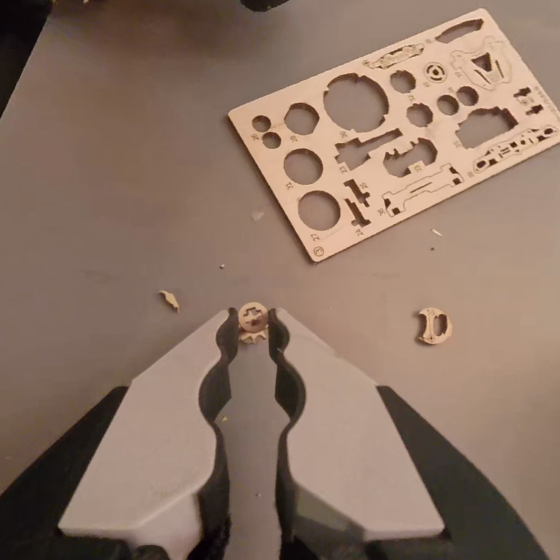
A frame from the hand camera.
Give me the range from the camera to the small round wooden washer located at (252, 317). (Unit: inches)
6.9 in.
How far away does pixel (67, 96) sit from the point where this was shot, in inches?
8.0 in.
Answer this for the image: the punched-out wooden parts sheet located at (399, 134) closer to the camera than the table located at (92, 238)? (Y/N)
N.
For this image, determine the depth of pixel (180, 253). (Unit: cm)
18.4 cm.
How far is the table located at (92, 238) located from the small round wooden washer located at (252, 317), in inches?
3.3 in.
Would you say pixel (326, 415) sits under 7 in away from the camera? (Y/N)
Y.
